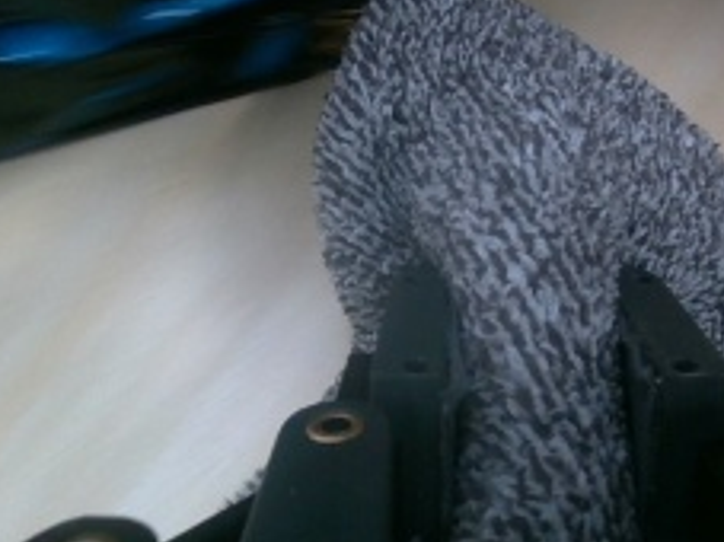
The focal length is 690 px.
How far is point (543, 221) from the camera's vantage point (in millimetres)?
82

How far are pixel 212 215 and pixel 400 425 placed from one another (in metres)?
0.08

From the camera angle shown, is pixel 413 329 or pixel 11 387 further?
pixel 11 387

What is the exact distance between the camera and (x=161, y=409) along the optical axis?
0.13 meters

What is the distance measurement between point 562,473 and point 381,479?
2.1cm

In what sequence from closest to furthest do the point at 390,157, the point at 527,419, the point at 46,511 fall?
1. the point at 527,419
2. the point at 390,157
3. the point at 46,511

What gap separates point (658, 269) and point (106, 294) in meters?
0.10

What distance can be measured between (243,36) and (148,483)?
85 mm

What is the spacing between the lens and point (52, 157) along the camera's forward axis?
5.87 inches

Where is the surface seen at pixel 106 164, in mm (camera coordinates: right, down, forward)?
(-51, -22, 148)

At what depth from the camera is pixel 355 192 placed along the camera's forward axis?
0.321ft

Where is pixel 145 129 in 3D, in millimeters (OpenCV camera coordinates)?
(-44, -29, 151)

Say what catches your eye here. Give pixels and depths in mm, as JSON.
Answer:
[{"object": "car", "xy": [68, 20], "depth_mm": 121}, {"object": "grey knitted cloth", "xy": [531, 180], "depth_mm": 85}]

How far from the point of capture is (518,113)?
0.296ft

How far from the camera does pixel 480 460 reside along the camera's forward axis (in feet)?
0.24

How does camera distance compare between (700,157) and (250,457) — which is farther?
(250,457)

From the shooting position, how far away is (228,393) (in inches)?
5.23

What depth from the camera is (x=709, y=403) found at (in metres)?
0.07
